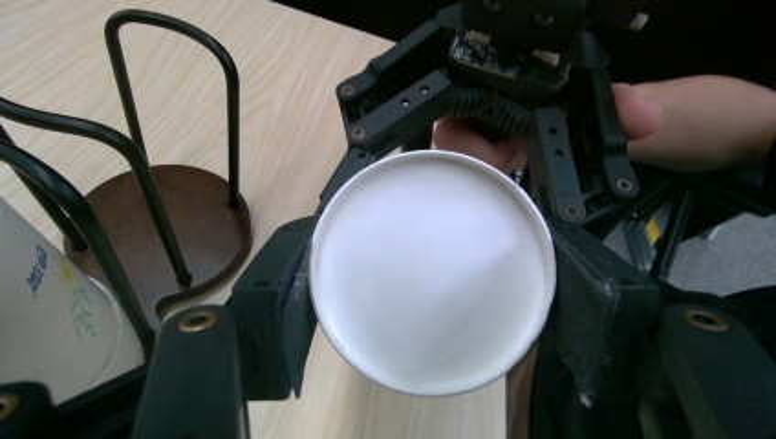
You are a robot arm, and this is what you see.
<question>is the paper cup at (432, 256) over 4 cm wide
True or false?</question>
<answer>true</answer>
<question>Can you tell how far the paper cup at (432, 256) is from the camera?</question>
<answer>approx. 8.6 cm</answer>
